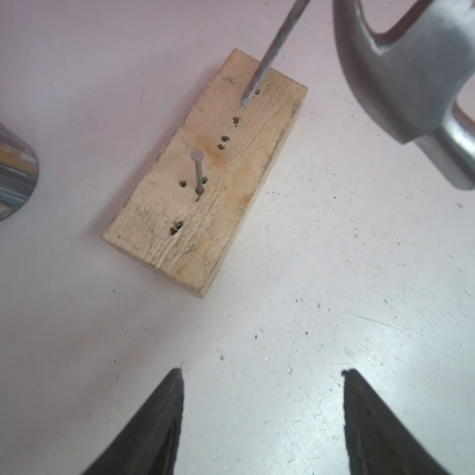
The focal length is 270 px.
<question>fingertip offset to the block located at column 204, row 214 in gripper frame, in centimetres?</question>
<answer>Left by 4.2 cm, up by 1.0 cm, forward by 12.1 cm.</answer>
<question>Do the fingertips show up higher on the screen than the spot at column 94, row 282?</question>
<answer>No.</answer>
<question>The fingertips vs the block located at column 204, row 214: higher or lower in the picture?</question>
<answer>Lower.</answer>
